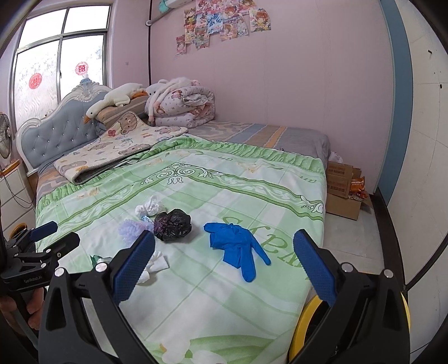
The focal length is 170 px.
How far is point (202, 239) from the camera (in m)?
0.348
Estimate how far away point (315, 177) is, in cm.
59.6
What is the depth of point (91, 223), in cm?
37.4
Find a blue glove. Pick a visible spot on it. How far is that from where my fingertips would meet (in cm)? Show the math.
Where the fingertips would meet: at (226, 229), depth ≈ 12.9 cm
Blue glove: at (238, 249), depth ≈ 30.0 cm
Ahead = object depth − fingertip depth = 30.0 − 12.9 = 17.1 cm
Right of the fingertips ≈ 2.2 cm
Down from the fingertips ≈ 8.8 cm
Straight-line distance = √(ahead² + right² + down²) = √(17.1² + 2.2² + 8.8²) = 19.4 cm
